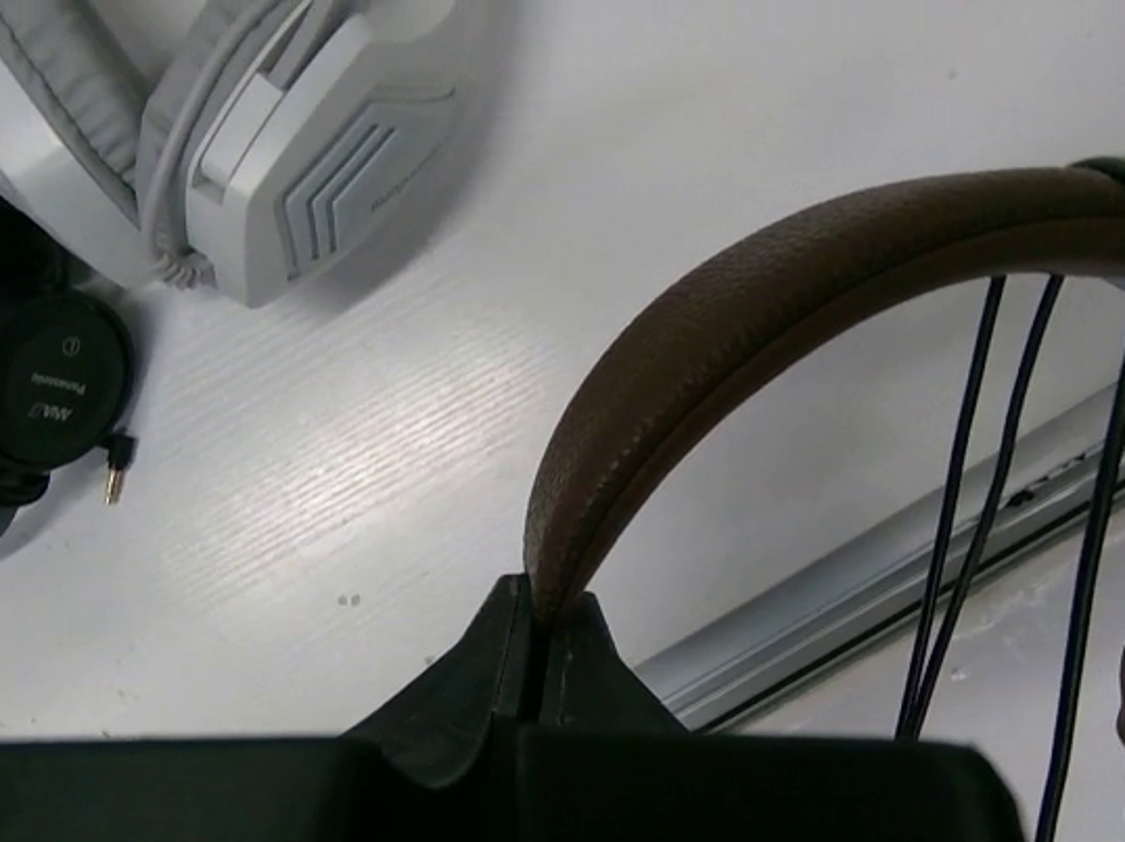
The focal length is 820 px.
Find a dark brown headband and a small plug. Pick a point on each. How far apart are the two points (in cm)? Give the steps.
Dark brown headband: at (804, 281), depth ~ 10.9 cm
Small plug: at (120, 448), depth ~ 31.9 cm
Difference across the image ~ 21.1 cm
Depth difference = 31.9 - 10.9 = 21.0 cm
Distance = sqrt(difference across the image**2 + depth difference**2) = sqrt(21.1**2 + 21.0**2) = 29.8 cm
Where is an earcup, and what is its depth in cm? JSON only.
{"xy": [74, 72], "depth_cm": 22.5}
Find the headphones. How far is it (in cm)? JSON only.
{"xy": [233, 176], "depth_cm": 22.1}
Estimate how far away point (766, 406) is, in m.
0.324
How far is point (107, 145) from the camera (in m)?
0.232
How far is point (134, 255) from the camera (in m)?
0.257
